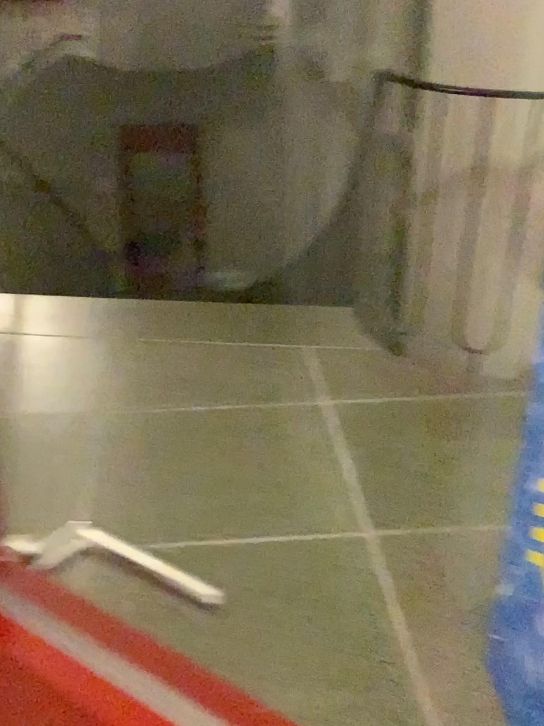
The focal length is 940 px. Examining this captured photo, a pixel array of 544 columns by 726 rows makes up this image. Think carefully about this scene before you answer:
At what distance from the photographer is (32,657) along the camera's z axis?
0.49 m

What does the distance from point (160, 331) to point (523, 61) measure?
5.23 feet

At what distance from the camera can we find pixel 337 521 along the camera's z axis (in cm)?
242

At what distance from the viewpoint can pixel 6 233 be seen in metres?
4.39

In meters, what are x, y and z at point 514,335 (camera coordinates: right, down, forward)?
(0.78, -0.09, 3.05)

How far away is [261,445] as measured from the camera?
2753mm

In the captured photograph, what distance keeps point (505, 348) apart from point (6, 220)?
251cm

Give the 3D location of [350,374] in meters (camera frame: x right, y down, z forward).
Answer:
(0.26, 0.04, 3.14)

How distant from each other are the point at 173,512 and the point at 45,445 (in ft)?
1.68

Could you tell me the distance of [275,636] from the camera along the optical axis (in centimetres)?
205

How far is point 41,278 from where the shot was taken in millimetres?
4424

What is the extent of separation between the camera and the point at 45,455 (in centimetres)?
268

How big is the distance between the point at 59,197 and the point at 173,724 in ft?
14.7

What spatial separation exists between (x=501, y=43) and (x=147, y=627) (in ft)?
8.36

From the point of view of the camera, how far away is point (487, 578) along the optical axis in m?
2.22

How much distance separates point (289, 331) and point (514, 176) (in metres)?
0.97

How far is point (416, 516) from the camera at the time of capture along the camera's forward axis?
247 centimetres

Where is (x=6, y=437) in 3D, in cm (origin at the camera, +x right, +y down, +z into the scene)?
(-78, 22, 276)
